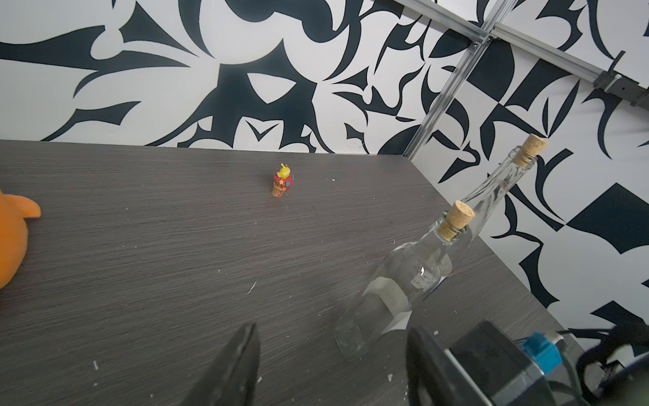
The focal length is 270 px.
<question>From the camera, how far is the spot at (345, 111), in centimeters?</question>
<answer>76.1 cm.</answer>
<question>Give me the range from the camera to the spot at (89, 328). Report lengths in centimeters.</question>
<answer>32.6 cm.</answer>
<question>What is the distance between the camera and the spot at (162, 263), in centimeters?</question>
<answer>40.6 cm.</answer>
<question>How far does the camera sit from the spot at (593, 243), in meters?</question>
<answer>0.653 m.</answer>
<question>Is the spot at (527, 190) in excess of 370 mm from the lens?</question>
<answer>Yep.</answer>
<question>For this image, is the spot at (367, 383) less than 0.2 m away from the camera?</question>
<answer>Nope.</answer>
